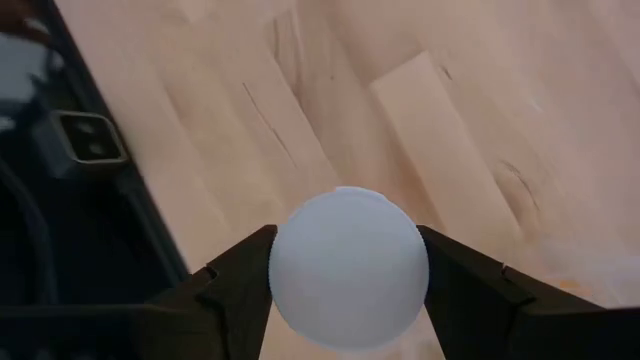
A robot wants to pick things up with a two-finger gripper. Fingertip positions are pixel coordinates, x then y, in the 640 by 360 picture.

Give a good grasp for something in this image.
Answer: [[80, 99], [82, 197]]

